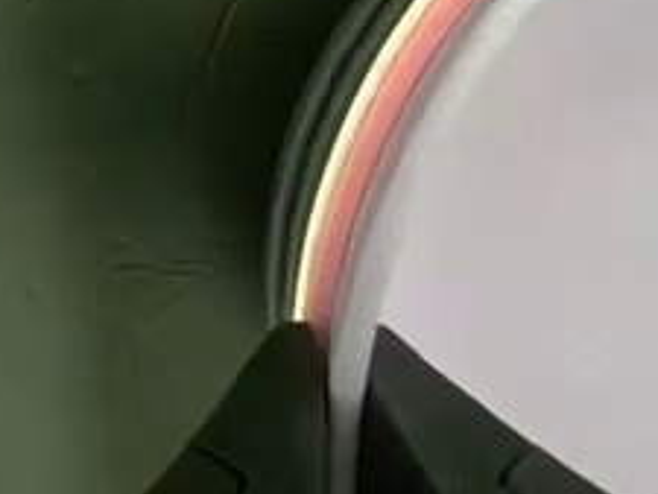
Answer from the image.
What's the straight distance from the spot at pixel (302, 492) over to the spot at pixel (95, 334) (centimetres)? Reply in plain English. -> The spot at pixel (302, 492) and the spot at pixel (95, 334) are 12.7 cm apart.
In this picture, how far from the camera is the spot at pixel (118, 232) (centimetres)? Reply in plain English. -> Relative to the camera, the spot at pixel (118, 232) sits at a depth of 18.2 cm.
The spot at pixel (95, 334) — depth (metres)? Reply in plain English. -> The depth of the spot at pixel (95, 334) is 0.187 m.
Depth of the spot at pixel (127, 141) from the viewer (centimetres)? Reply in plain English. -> The distance from the camera to the spot at pixel (127, 141) is 17.8 cm.
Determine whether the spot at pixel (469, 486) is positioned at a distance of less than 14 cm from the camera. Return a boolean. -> true
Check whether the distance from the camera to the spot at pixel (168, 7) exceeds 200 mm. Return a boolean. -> false
